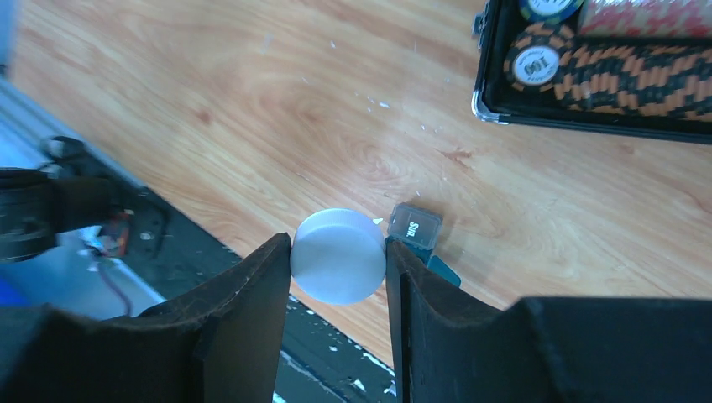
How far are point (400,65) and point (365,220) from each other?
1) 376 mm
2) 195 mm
2)
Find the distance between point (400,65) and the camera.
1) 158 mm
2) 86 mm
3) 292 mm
3)
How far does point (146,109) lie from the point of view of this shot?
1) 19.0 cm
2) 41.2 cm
2)
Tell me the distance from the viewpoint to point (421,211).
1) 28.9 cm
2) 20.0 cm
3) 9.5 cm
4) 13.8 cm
1)
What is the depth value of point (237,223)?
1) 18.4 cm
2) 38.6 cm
2)
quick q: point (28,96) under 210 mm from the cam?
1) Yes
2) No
2)
